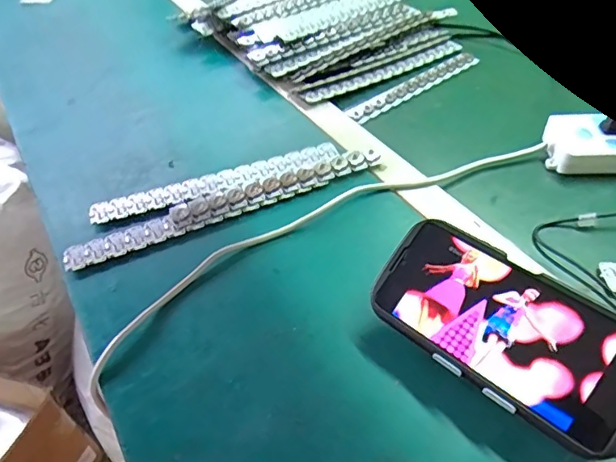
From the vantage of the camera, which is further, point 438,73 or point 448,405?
point 438,73

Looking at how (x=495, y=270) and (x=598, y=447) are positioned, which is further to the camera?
(x=495, y=270)

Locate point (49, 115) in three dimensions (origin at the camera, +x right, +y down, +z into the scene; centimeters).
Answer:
(-31.7, -14.1, 60.6)

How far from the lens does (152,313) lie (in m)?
0.401

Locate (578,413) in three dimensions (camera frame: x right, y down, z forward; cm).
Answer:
(15.8, 10.7, 28.9)

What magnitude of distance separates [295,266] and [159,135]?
0.249 metres

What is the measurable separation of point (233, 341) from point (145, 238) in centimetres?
14.1

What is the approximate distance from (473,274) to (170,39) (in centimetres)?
62.6

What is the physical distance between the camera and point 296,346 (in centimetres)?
37.1

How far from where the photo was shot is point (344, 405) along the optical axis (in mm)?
339

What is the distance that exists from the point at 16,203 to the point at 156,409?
616 mm

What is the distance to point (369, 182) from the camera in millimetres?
492

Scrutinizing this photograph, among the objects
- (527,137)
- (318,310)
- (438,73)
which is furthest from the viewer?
(438,73)

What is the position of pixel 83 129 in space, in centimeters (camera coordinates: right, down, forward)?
(-26.9, -12.2, 59.3)

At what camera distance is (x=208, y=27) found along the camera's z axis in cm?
72.9

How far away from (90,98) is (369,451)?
549mm

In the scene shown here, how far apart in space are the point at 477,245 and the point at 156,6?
36.97 inches

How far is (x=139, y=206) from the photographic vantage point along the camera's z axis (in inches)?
19.11

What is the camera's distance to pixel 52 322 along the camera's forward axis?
1027 millimetres

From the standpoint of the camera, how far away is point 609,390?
287 mm

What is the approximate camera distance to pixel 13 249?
33.75 inches

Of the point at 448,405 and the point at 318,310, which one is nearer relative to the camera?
the point at 448,405

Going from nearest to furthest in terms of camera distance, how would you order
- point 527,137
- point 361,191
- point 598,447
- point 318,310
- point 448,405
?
point 598,447 < point 448,405 < point 318,310 < point 361,191 < point 527,137
